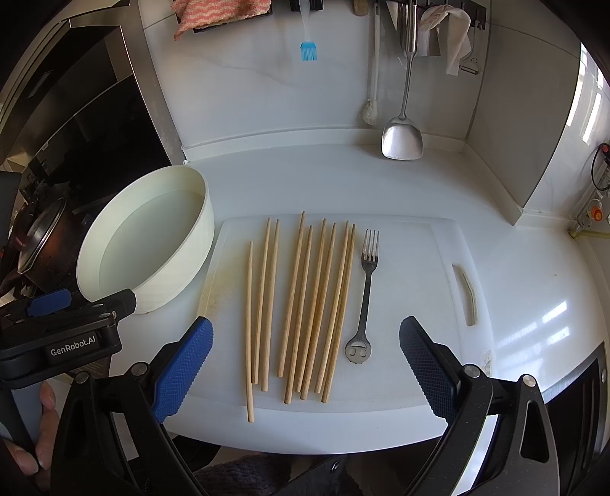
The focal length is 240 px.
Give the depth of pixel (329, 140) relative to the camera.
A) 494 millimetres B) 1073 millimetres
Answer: A
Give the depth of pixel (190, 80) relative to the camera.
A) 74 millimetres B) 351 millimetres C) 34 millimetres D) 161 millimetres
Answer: B
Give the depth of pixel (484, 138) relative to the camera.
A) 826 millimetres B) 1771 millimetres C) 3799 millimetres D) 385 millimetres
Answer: D
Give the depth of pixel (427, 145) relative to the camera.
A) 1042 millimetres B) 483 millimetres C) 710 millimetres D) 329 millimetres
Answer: B
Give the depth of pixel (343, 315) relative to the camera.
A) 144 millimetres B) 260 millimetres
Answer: B
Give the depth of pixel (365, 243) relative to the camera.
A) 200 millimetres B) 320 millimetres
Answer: B
